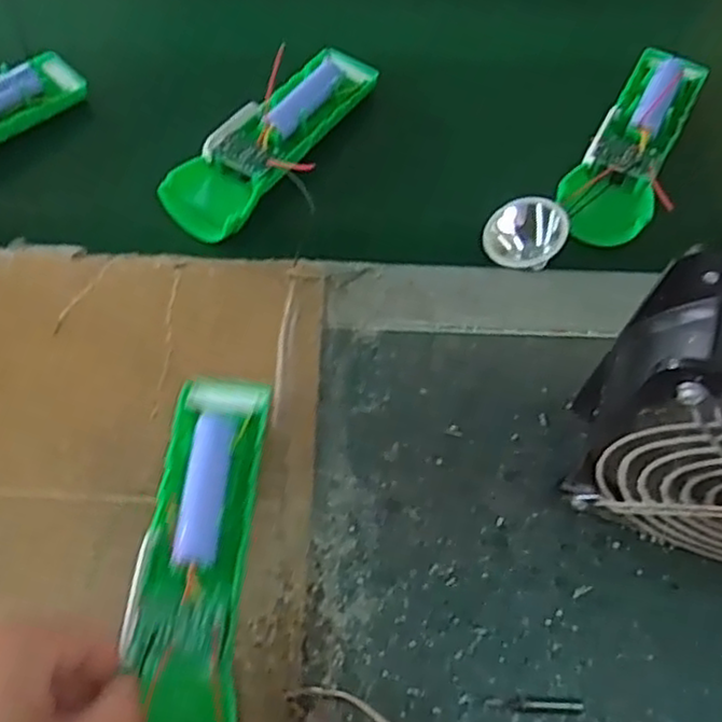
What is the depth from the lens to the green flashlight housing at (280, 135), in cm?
45.1
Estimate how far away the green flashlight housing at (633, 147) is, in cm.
44.5
